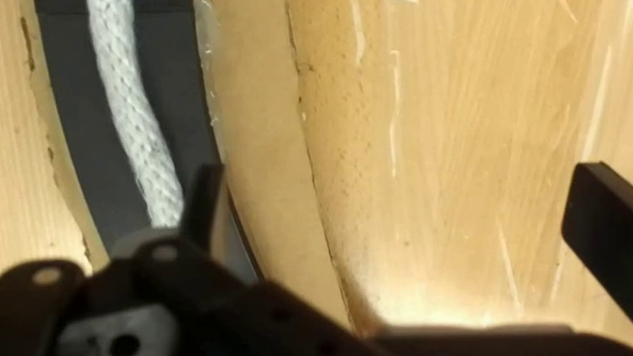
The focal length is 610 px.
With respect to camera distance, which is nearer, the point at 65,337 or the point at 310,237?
the point at 65,337

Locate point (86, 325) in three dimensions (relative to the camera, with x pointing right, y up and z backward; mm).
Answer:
(-38, -24, -101)

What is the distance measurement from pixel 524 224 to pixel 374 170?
4.24 inches

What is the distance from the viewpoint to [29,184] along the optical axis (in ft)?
1.16

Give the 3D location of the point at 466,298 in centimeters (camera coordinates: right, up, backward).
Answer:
(10.0, -8.0, -41.7)

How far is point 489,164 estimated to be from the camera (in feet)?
1.25

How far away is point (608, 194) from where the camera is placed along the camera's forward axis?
0.479 feet

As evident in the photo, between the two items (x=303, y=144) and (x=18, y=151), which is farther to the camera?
(x=18, y=151)

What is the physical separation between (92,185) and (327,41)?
150 millimetres

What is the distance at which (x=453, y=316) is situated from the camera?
421 mm

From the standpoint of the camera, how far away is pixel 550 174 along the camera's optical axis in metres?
0.39

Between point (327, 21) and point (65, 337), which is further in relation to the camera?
point (327, 21)

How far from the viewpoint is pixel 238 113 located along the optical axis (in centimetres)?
29.5

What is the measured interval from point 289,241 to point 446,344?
0.764 ft

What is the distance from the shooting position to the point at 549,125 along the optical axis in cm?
37.6

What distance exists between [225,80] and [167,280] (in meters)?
0.20

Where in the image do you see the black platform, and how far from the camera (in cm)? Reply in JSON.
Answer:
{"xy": [167, 54], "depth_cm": 26.0}

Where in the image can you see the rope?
[113, 13]

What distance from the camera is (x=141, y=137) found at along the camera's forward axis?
26.2 cm
